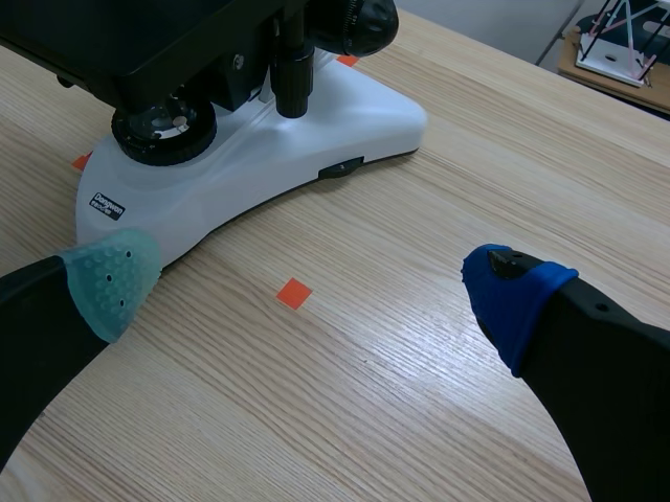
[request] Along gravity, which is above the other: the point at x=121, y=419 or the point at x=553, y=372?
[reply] The point at x=553, y=372.
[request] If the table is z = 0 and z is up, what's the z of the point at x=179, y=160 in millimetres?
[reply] Roughly 76mm.
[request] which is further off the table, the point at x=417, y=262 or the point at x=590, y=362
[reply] The point at x=590, y=362.
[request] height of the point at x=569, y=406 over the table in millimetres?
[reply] Roughly 196mm.
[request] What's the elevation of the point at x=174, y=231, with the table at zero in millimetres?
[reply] Roughly 46mm.
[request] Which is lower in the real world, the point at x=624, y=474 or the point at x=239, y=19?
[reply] The point at x=239, y=19.
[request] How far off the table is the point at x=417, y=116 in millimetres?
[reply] Roughly 40mm.
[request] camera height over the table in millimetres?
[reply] Roughly 278mm.
